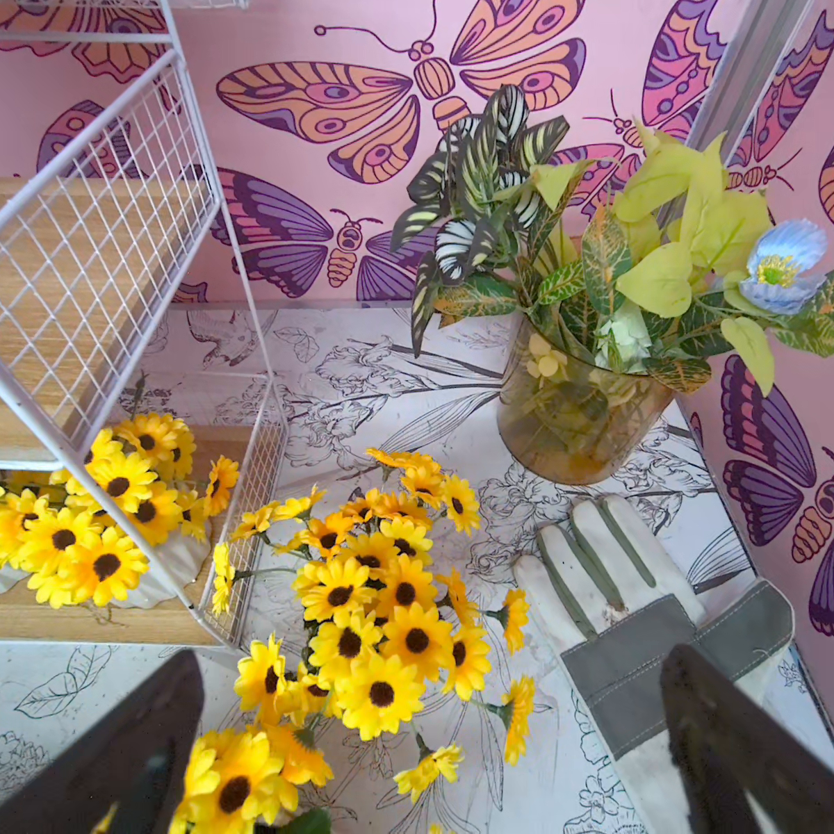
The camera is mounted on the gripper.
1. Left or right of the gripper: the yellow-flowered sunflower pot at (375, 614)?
left
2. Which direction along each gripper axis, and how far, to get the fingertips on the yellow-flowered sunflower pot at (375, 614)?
32 mm left, 117 mm down and 117 mm forward
